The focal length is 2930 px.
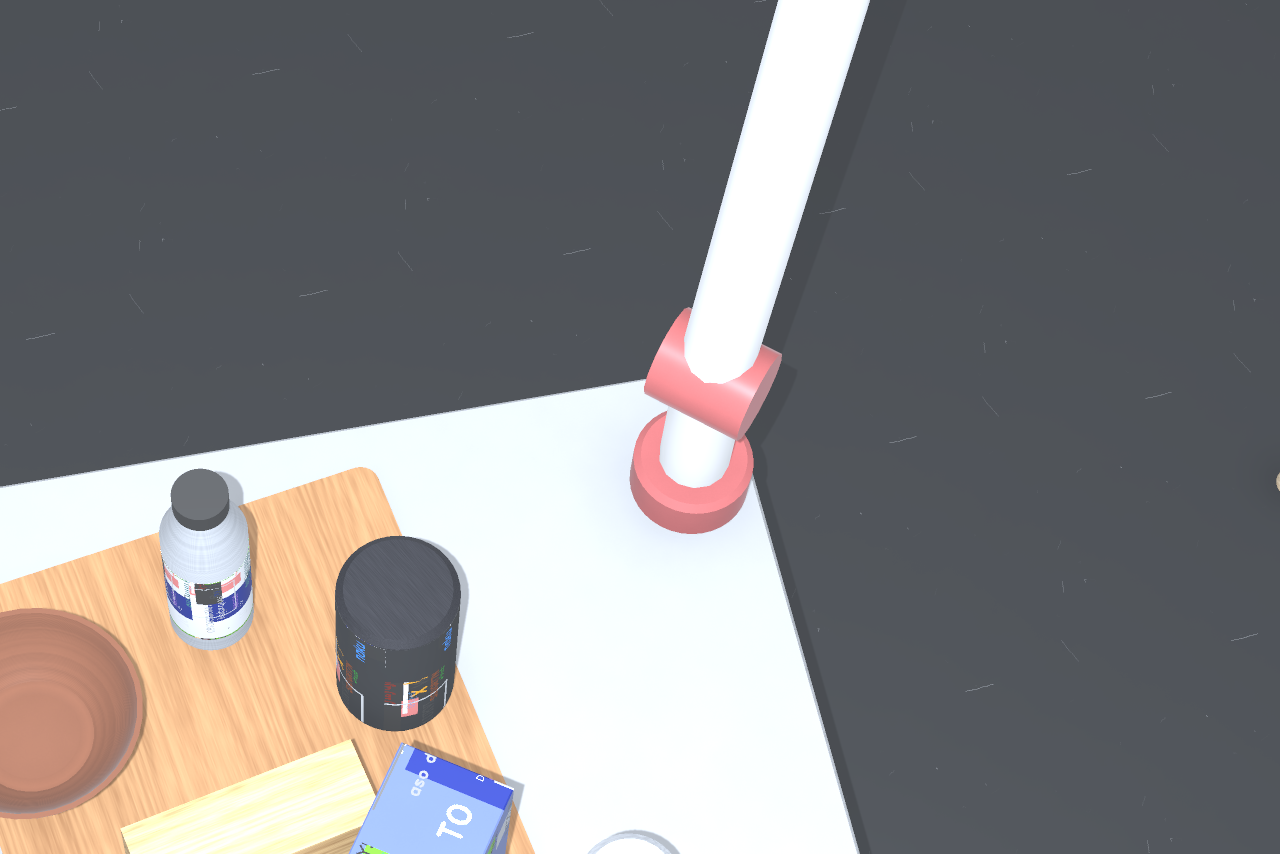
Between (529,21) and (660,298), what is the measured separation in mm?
302

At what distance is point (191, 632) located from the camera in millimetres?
1625

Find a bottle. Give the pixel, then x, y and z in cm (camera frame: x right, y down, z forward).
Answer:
[206, 562], at (-22.9, 7.2, 154.7)

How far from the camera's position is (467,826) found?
1.440 m

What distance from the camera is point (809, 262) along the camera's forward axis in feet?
8.220

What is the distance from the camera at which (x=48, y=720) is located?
5.285 ft

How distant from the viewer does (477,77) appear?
100.96 inches

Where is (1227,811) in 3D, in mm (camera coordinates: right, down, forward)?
(462, 303, 2303)

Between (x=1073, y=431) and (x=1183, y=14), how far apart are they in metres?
0.455

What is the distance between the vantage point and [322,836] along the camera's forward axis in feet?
5.075

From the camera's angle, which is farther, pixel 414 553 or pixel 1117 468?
pixel 1117 468

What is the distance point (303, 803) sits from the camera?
5.100 ft

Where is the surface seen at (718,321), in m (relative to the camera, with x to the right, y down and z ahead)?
(0.041, -0.055, 1.535)

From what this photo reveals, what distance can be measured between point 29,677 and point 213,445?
0.765m

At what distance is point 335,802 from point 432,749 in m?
0.087

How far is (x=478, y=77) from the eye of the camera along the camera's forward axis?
8.413ft

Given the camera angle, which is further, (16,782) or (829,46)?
(16,782)

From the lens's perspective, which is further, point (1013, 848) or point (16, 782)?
point (1013, 848)
